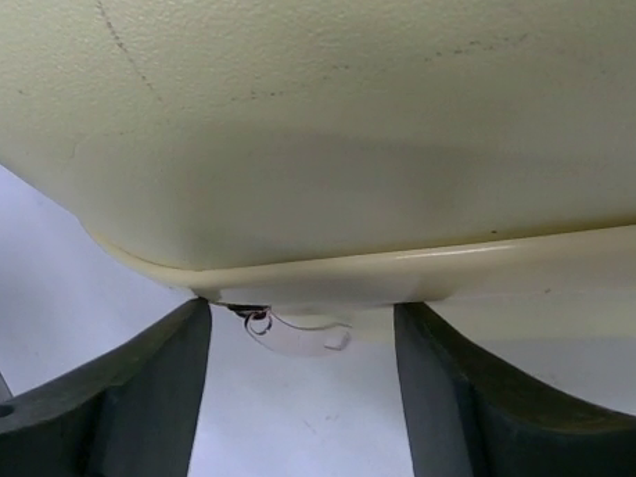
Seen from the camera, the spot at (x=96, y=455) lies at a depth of 0.07 m.
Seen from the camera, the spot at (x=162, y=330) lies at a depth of 0.12 m.
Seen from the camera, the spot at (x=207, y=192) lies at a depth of 0.10 m.
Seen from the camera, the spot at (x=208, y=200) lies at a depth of 0.11 m.
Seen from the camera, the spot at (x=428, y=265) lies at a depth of 0.11 m.
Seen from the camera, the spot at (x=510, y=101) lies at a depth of 0.08 m.
